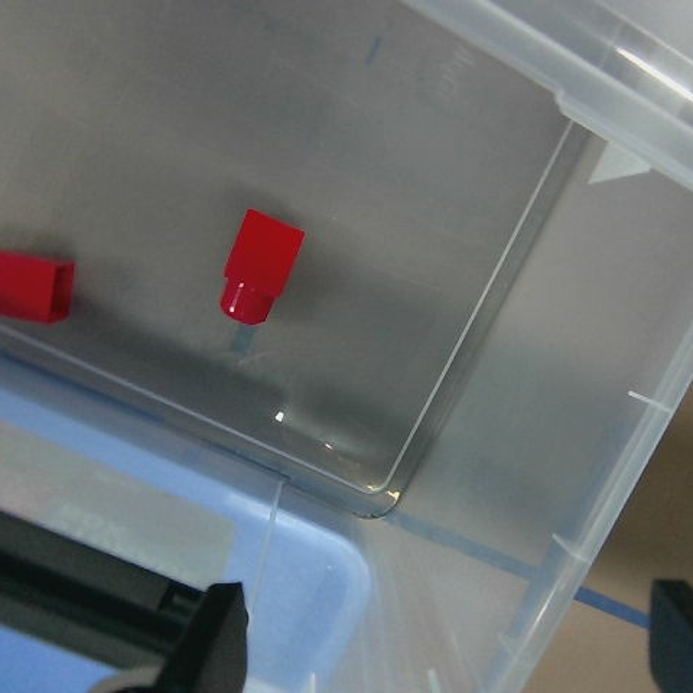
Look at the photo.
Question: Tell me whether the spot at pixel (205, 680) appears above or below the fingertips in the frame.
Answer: The spot at pixel (205, 680) appears below the fingertips in the frame.

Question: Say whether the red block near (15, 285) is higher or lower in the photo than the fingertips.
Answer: In the photo, the red block near (15, 285) appears higher than the fingertips.

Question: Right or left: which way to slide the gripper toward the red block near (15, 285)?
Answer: From what I can see, left.

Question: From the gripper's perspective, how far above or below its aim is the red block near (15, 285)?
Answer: Approximately 0.071 m up.

